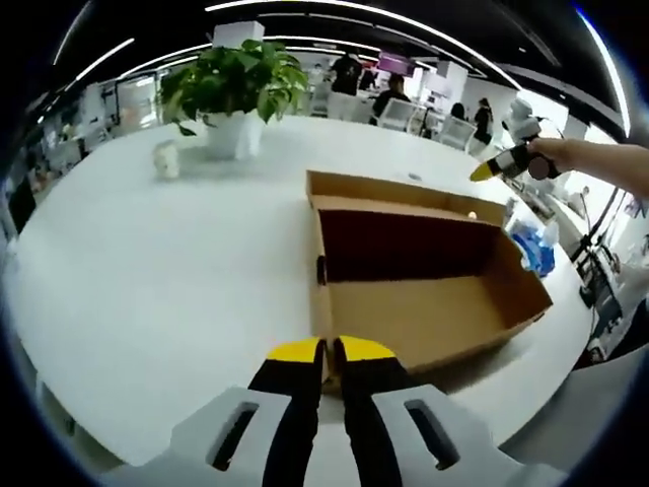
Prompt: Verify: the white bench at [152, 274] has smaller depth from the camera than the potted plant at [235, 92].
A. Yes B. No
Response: A. Yes

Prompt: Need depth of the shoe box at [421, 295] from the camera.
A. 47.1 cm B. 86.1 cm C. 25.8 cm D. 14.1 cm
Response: C. 25.8 cm

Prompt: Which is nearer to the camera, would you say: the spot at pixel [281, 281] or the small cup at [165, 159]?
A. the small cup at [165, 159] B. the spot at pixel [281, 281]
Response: B. the spot at pixel [281, 281]

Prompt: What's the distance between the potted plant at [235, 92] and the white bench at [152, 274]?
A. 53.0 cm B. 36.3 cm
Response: B. 36.3 cm

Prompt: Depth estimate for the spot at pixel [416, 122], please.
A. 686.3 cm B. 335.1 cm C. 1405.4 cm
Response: B. 335.1 cm

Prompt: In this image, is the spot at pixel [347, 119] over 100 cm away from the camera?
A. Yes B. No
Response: A. Yes

